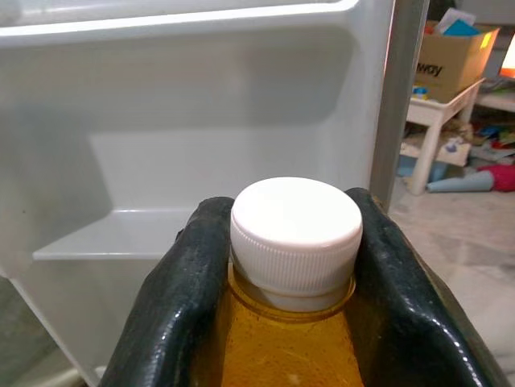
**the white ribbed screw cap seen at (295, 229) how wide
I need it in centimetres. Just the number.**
2.7

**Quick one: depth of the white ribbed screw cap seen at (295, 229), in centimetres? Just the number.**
6.4

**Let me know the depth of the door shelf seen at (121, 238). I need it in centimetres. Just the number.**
33.4

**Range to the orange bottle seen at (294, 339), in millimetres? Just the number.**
69

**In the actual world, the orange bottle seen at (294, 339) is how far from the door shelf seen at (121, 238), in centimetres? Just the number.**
30.2

